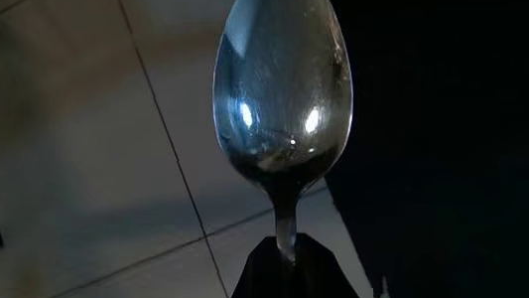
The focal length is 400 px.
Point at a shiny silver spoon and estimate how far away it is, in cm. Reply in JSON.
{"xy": [282, 79], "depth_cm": 11.2}
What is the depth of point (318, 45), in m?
0.111
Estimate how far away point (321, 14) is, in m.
0.110
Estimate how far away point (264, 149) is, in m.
0.114
